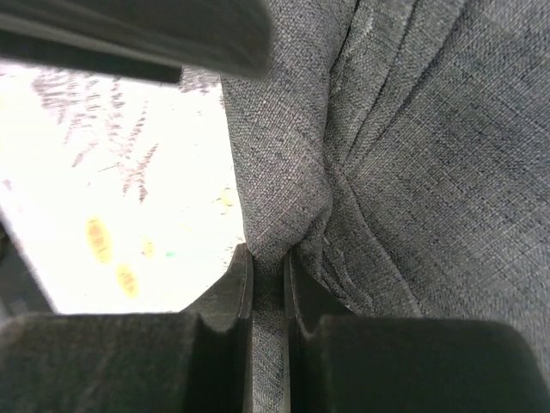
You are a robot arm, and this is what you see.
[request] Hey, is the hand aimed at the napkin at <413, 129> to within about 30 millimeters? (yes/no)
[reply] No.
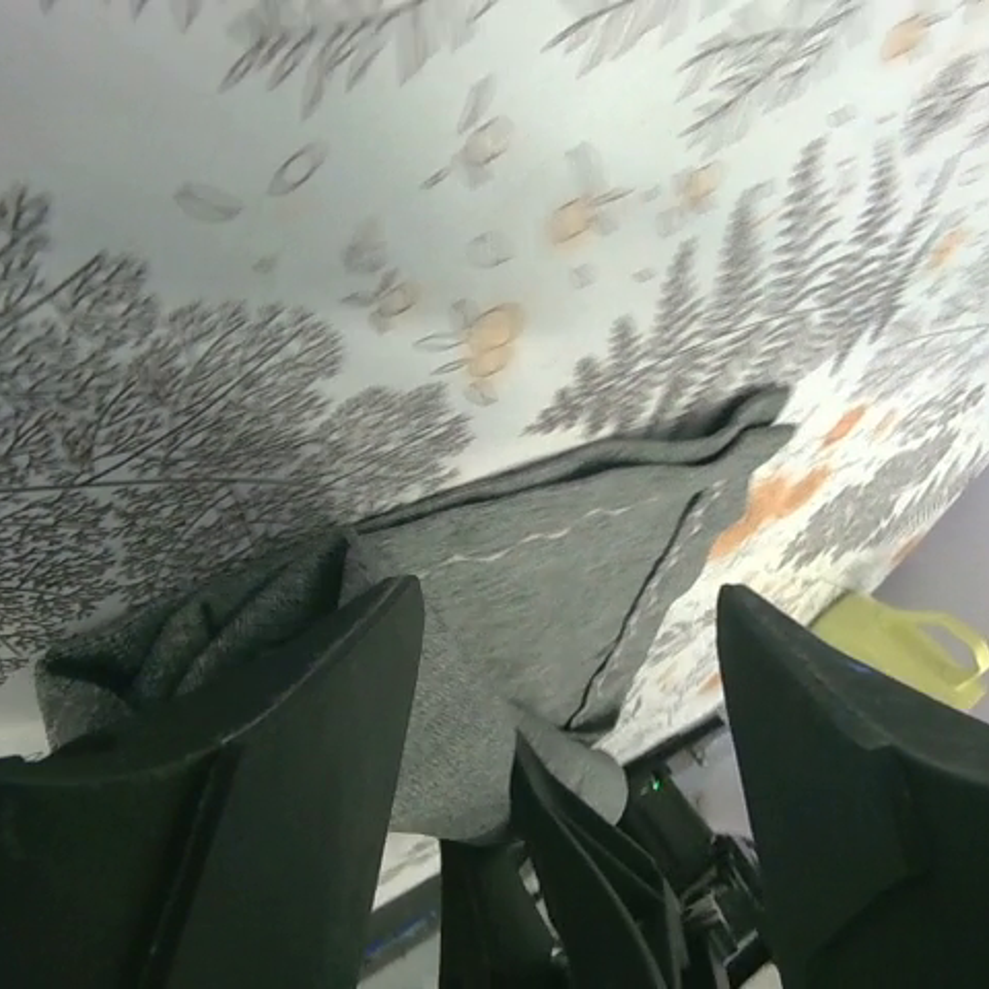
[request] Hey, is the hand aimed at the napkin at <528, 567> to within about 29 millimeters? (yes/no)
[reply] No.
